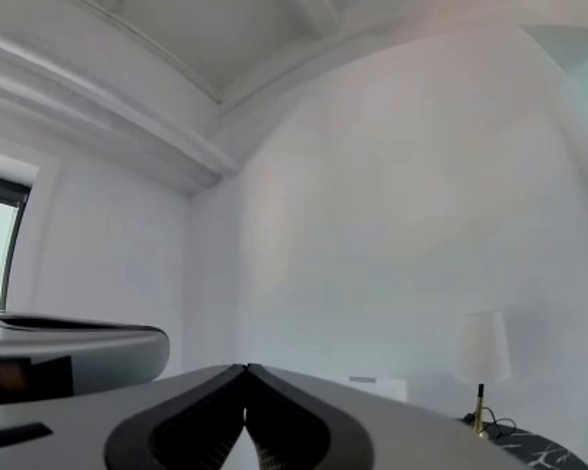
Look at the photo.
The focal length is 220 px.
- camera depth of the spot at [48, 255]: 69.9 centimetres
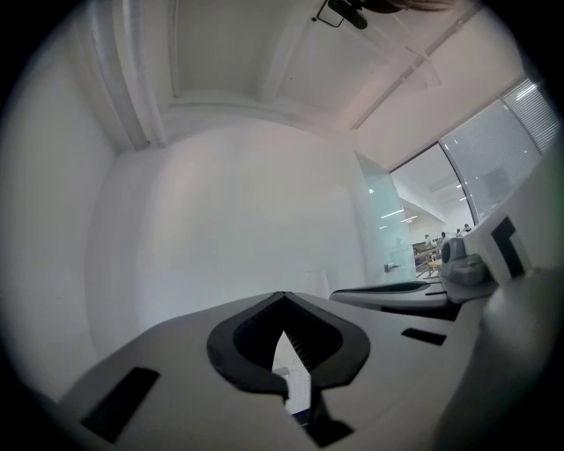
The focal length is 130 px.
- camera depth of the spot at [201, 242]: 70.3 centimetres
